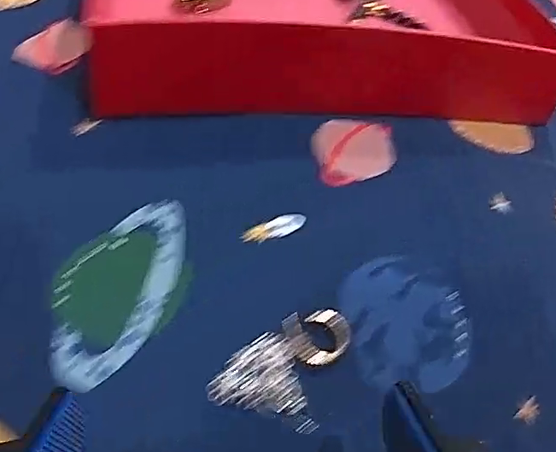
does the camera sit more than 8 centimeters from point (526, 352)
Yes.

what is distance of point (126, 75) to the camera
About 20.0 centimeters.

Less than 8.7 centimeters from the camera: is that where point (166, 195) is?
No.

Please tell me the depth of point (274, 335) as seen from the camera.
Depth: 16.8 centimeters.

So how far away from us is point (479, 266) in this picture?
Maybe 19.8 centimeters.

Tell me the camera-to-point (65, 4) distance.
About 27.6 centimeters from the camera.

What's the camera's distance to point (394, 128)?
23.7 centimeters.

